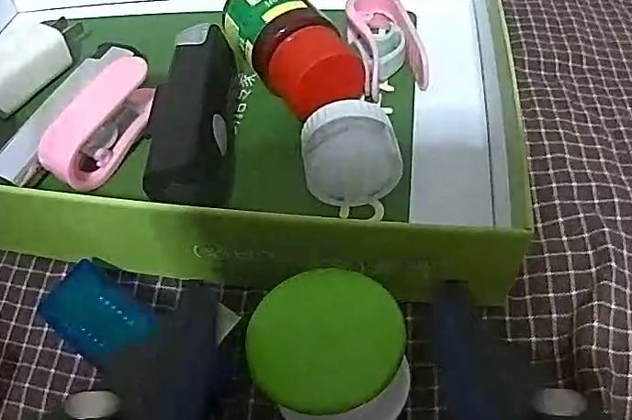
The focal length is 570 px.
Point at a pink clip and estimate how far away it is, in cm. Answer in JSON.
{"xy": [89, 139], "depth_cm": 16.7}
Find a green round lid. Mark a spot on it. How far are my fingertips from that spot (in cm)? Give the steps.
Where the fingertips would meet: at (322, 307), depth ≈ 12.9 cm
Green round lid: at (323, 342), depth ≈ 11.0 cm
Ahead = object depth - fingertip depth = 11.0 - 12.9 = -1.9 cm
Right of the fingertips ≈ 0.0 cm
Down from the fingertips ≈ 0.2 cm
Straight-line distance = √(ahead² + right² + down²) = √((-1.9)² + 0.0² + 0.2²) = 1.9 cm
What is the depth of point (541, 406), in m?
0.073
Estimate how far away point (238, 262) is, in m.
0.139
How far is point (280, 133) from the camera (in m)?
0.189
